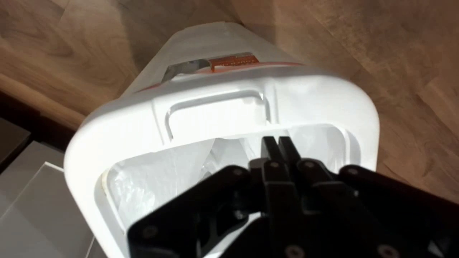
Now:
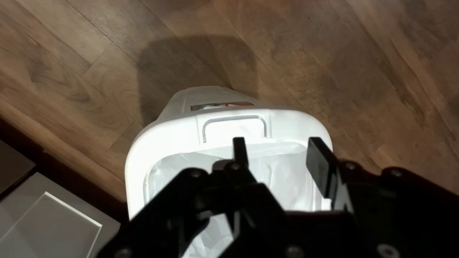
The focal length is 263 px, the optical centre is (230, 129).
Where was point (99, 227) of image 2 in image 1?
hidden
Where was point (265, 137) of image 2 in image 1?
[269, 122]
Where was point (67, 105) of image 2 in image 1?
[50, 62]
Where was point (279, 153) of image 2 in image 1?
hidden
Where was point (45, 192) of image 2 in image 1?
[45, 163]
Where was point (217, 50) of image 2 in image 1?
out of view
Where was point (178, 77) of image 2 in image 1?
[172, 14]
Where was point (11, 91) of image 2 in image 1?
out of view
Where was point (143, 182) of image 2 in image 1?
[94, 198]
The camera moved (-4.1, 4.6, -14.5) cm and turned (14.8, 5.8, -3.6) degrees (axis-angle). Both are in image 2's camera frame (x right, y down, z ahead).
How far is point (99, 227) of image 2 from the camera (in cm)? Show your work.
Match in image 1: hidden, so can't triangulate
Depth by eye ≈ 78.7 cm
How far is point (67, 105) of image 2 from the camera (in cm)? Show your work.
Match in image 1: (50, 62)
Lens distortion: small
Without the rotation = (50, 62) rotated by (-14.8, -5.8, 3.6) degrees = (19, 117)
Parallax in x = 19 - 67 = -48 px
Pixels from centre = 19 - 230 = -211 px
Depth = (focal length · move right - pixels from centre · move ahead) / parallax = (263 · (-4.1) - (-211) · (-14.5)) / (-48) = (-1078.3 - 3059.5) / (-48) = -4137.8 / (-48) = 86.2 cm
